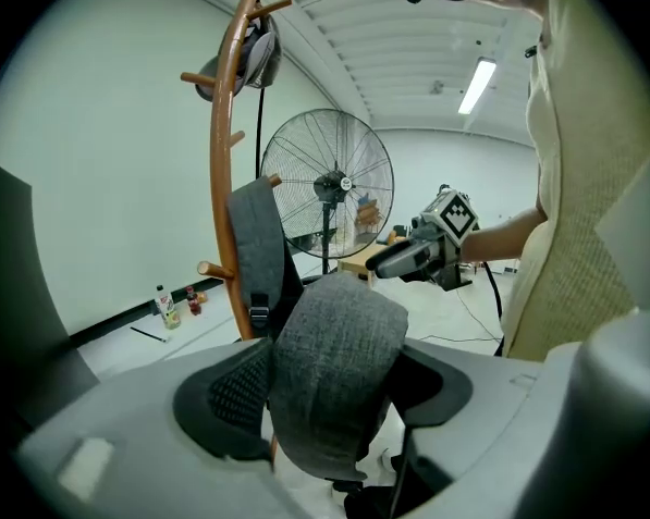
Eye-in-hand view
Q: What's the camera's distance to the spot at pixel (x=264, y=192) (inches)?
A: 8.7 in
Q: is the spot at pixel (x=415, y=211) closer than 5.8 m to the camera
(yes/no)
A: Yes
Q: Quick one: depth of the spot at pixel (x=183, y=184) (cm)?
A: 70.8 cm
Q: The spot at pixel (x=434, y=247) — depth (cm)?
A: 23.0 cm
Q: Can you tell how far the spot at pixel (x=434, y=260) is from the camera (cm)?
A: 24.6 cm
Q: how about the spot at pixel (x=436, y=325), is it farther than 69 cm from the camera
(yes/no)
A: Yes
